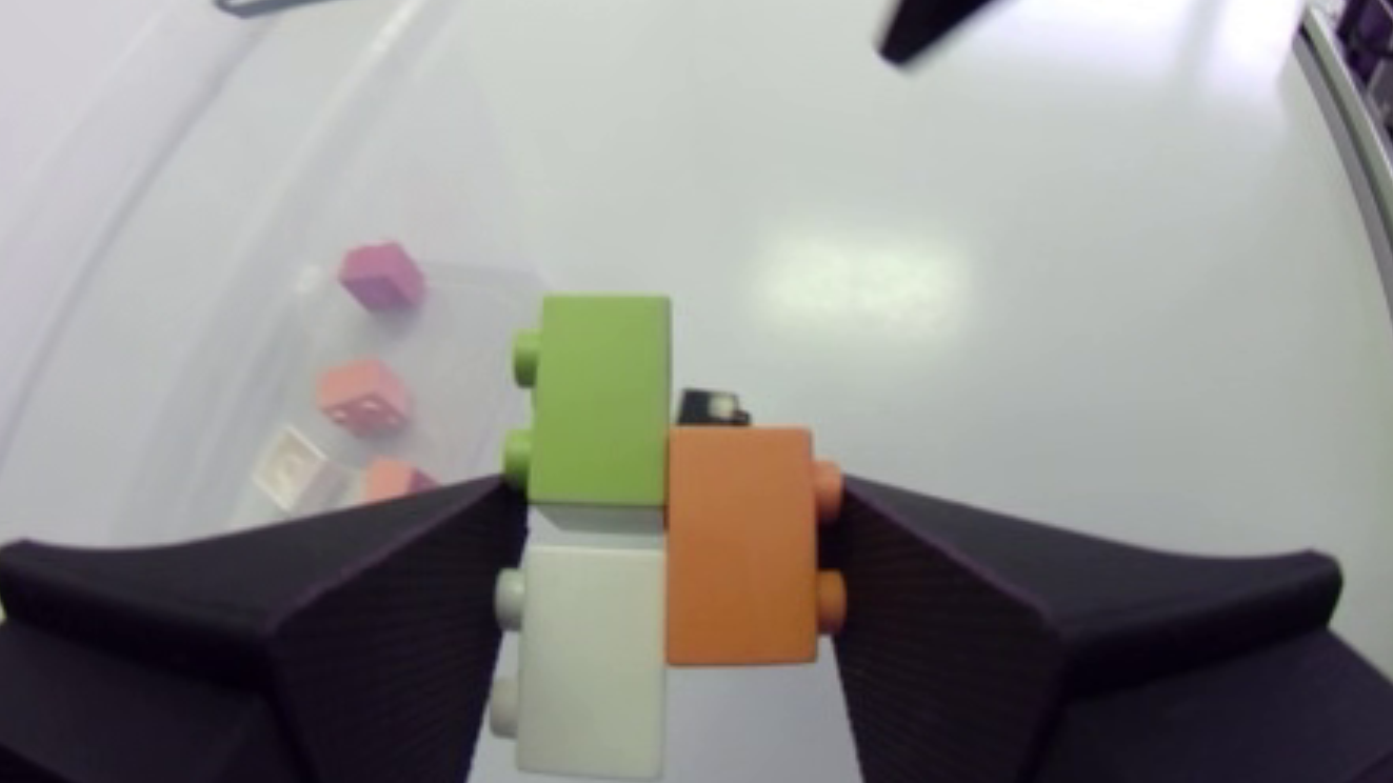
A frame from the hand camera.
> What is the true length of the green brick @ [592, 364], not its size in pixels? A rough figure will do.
about 28 mm
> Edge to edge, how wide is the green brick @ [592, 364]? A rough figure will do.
about 18 mm
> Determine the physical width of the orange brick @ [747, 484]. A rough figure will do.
about 19 mm
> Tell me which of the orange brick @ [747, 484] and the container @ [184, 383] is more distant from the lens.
the container
